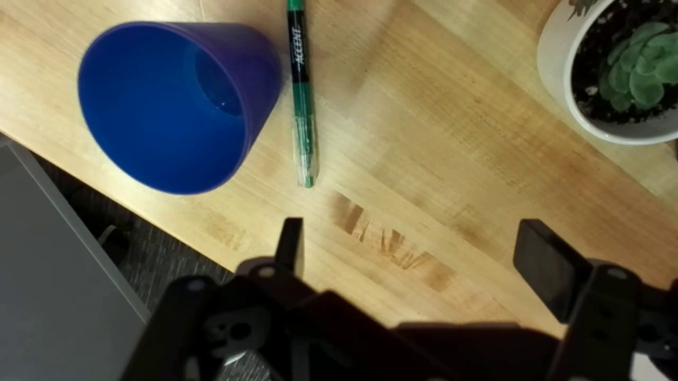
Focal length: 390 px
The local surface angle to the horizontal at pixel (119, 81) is 84 deg.
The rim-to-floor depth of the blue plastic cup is 9 centimetres.
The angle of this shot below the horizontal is 60 deg.
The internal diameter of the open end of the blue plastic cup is 8 centimetres.
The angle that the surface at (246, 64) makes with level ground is 84 deg.
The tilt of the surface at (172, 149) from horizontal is 84 deg.
